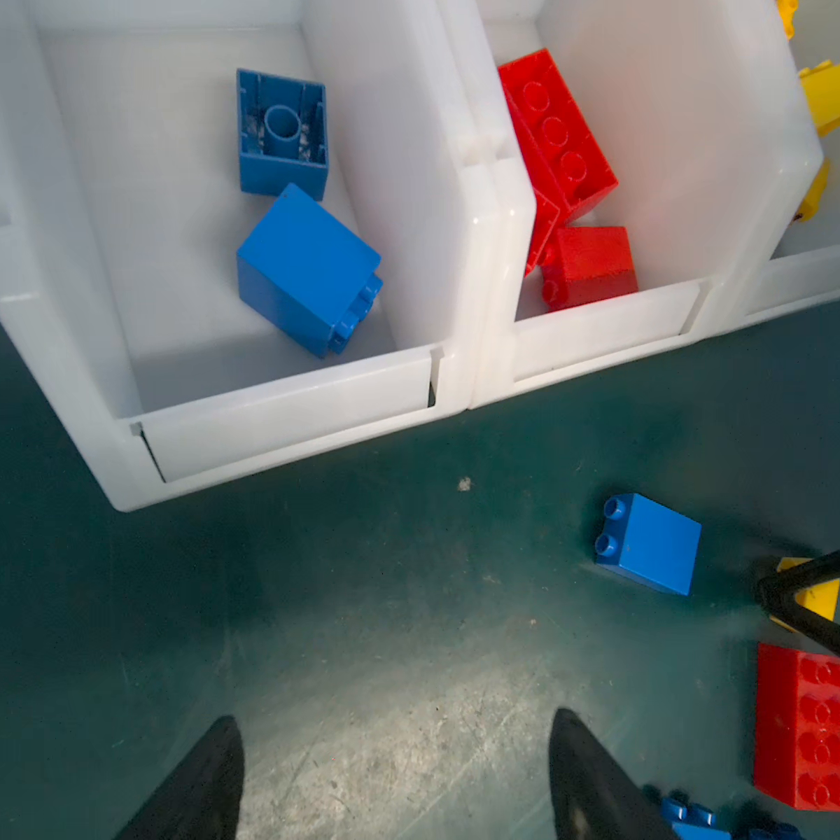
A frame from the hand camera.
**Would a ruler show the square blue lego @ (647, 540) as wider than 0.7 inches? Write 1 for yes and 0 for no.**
1

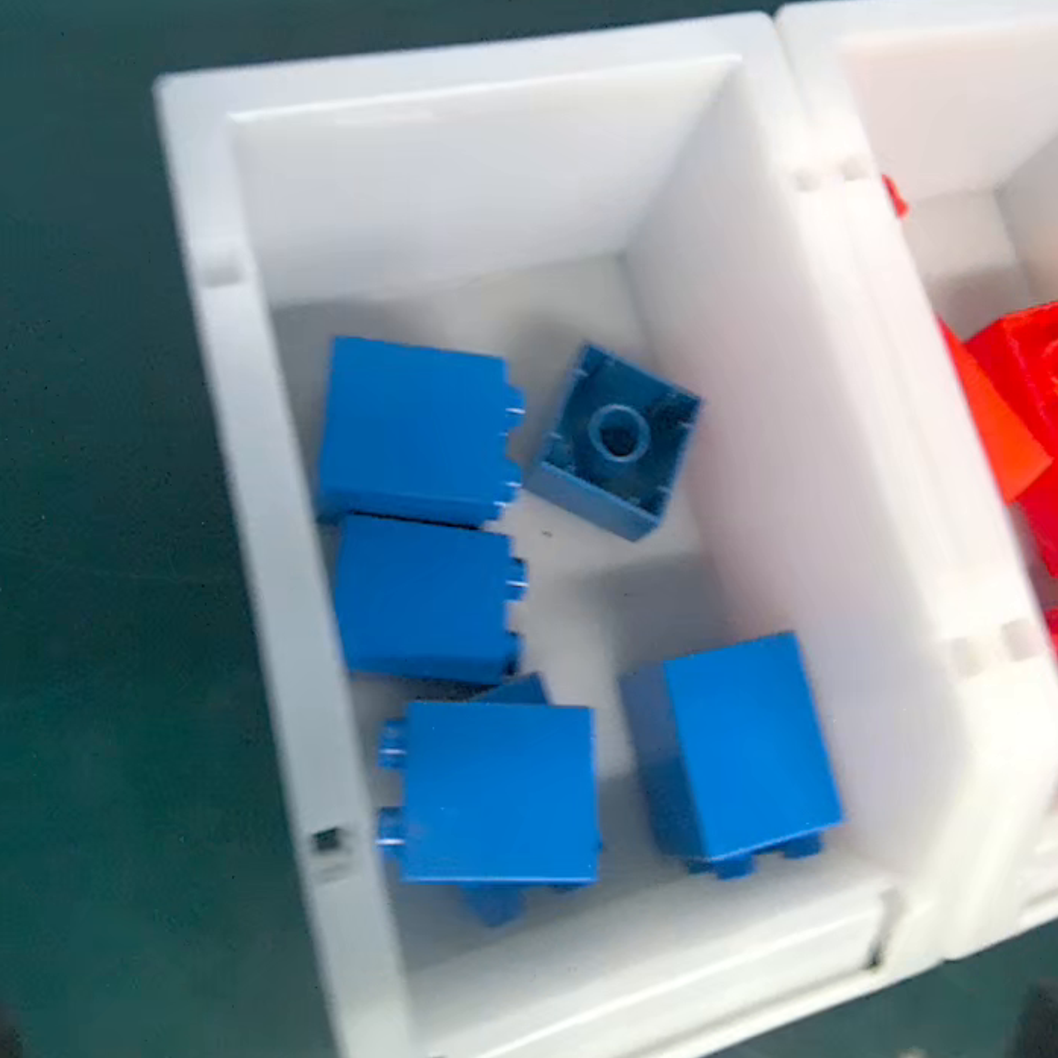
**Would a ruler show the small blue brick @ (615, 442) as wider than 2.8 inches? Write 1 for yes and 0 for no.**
0

